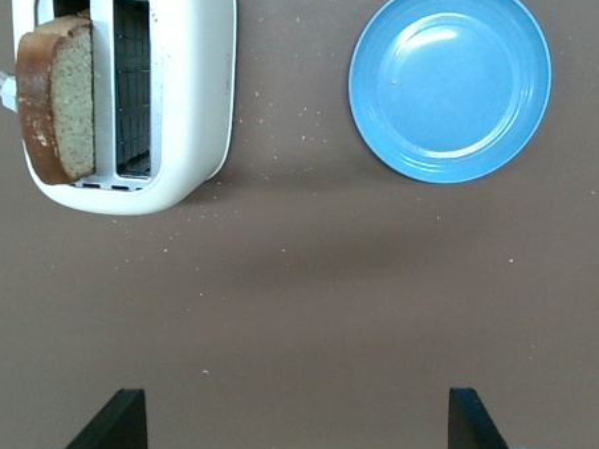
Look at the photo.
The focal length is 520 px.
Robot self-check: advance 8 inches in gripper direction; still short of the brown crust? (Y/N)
N

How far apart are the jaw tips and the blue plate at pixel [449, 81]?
16.6 inches

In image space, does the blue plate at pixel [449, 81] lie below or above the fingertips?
above

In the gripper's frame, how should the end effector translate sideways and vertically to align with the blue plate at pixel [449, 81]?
right 5.1 inches, up 6.2 inches

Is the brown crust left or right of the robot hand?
left

